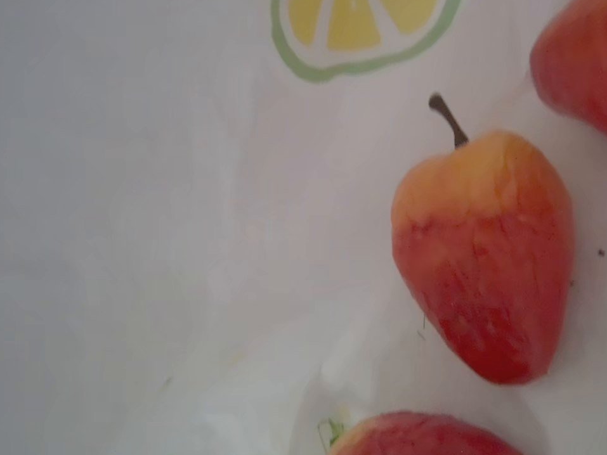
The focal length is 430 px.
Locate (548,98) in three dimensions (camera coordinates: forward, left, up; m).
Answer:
(0.116, -0.072, 0.036)

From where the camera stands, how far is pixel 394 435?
12.2cm

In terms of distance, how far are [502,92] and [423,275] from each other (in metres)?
0.073

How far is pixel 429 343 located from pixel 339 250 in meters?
0.055

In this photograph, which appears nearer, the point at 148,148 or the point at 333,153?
the point at 333,153

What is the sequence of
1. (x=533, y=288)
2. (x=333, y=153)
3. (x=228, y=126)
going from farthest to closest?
(x=228, y=126), (x=333, y=153), (x=533, y=288)

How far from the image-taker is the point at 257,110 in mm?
228

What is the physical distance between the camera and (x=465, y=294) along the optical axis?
107mm

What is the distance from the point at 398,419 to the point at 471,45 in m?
0.129

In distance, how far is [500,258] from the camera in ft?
0.329

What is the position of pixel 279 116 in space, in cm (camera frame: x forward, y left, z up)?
(21.8, 0.8, 4.8)

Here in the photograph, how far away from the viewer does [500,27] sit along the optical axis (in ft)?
0.488

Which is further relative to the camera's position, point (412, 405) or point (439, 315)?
point (412, 405)

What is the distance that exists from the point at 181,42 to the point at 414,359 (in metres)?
0.199

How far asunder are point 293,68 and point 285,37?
16 mm

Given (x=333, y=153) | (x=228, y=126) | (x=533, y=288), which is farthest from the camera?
(x=228, y=126)

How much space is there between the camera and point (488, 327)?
0.341 ft

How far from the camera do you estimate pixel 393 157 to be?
6.81 inches

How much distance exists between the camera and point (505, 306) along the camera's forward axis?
10.0 centimetres

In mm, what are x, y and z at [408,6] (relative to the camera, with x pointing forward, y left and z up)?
(178, -44, 84)

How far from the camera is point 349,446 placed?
0.425 ft

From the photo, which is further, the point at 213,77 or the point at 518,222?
the point at 213,77

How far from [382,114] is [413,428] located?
0.117 metres
